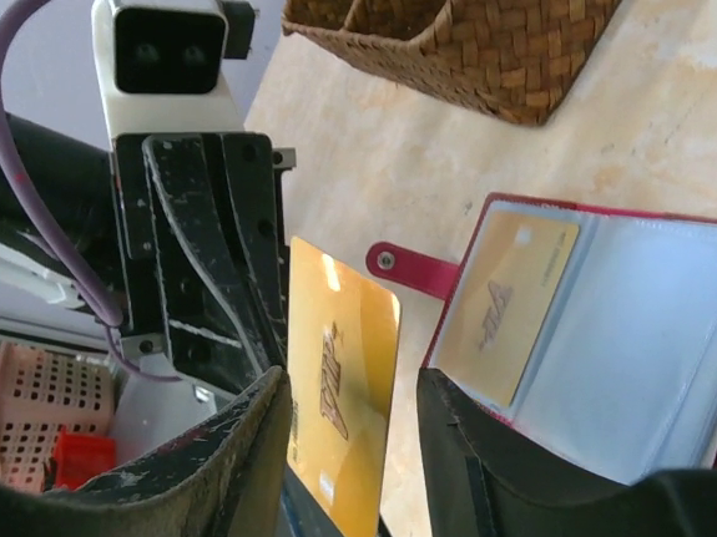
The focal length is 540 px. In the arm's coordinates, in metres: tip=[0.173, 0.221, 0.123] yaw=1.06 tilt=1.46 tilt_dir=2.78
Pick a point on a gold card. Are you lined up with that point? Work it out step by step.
Gold card: pixel (342, 349)
Going straight down, the gripper lands at: (356, 376)
Offset right in the image ≈ 0.002 m
Offset up in the image ≈ 0.005 m
Image right, in the arm's axes = (cos(yaw), sin(yaw)) = (cos(1.06), sin(1.06)) = (0.489, 0.872)
Image up, in the arm's axes = (-sin(yaw), cos(yaw)) = (-0.872, 0.489)
Move = offset right * image right + offset up * image up = 0.002 * (0.489, 0.872) + 0.005 * (-0.872, 0.489) = (-0.003, 0.004) m
New position = tip + move = (0.173, 0.221) + (-0.003, 0.004) = (0.170, 0.225) m
Length of the move = sqrt((-0.003)^2 + 0.004^2) = 0.005 m
Lined up (within 0.02 m)? 0.005 < 0.02, so yes
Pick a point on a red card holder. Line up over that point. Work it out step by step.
Red card holder: pixel (398, 264)
Going straight down, the gripper lands at: (356, 376)
Offset right in the image ≈ -0.079 m (measured in the arm's xy plane; from this camera angle, the point appears right of the landing spot)
Offset up in the image ≈ 0.113 m
Image right, in the arm's axes = (cos(yaw), sin(yaw)) = (cos(1.06), sin(1.06)) = (0.489, 0.872)
Image up, in the arm's axes = (-sin(yaw), cos(yaw)) = (-0.872, 0.489)
Move = offset right * image right + offset up * image up = -0.079 * (0.489, 0.872) + 0.113 * (-0.872, 0.489) = (-0.137, -0.014) m
New position = tip + move = (0.173, 0.221) + (-0.137, -0.014) = (0.036, 0.207) m
Length of the move = sqrt((-0.137)^2 + (-0.014)^2) = 0.138 m
Already lined up (within 0.02 m)? 0.138 >= 0.02, so no
